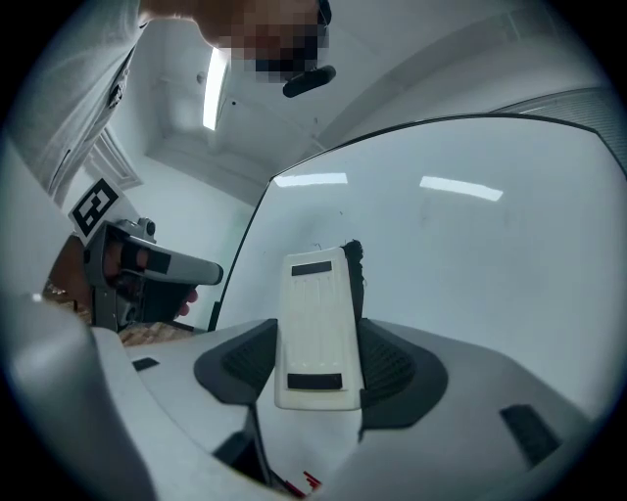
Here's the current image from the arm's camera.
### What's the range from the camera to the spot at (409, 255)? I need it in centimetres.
18.1 centimetres

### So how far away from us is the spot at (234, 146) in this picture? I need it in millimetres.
2022 millimetres

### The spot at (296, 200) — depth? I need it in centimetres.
39.8 centimetres

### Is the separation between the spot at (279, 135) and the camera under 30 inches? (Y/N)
N

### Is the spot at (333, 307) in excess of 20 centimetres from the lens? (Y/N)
N

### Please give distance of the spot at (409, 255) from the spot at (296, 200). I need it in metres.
0.319 metres

